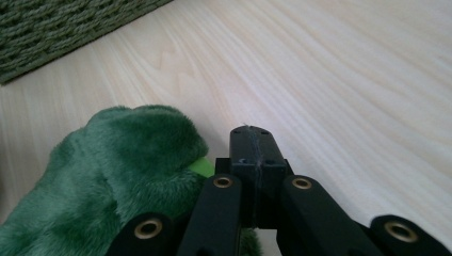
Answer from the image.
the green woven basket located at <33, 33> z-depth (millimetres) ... 226
